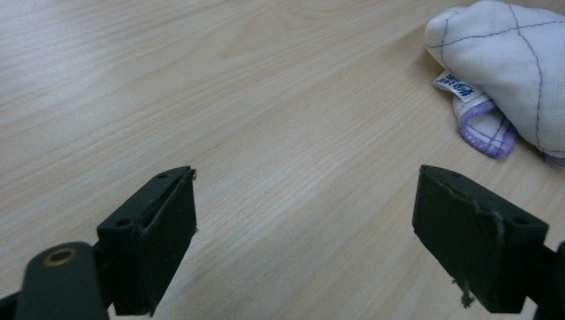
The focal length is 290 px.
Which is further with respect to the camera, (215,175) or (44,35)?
(44,35)

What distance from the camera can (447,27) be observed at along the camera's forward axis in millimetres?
183

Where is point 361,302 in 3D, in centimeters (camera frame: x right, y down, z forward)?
(3.3, 5.9, 11.9)

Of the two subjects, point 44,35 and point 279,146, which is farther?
point 44,35

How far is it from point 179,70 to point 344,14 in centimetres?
14.2

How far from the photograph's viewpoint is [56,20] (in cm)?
18.5

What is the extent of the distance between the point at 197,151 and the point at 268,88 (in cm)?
6.0

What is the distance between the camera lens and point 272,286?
0.387ft

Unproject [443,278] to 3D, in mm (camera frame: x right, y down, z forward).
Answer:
(72, 53, 129)

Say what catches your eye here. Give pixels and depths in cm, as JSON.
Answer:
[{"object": "cloth", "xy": [505, 59], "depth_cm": 17.0}]

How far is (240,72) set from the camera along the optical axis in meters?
0.182

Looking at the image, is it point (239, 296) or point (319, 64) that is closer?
point (239, 296)

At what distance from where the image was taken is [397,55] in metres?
0.213

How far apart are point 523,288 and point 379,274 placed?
0.069 metres

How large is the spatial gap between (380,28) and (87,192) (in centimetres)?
22.8

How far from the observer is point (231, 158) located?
14.8 cm

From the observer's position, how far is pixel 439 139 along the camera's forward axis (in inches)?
6.85

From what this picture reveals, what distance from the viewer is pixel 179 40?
0.624 feet
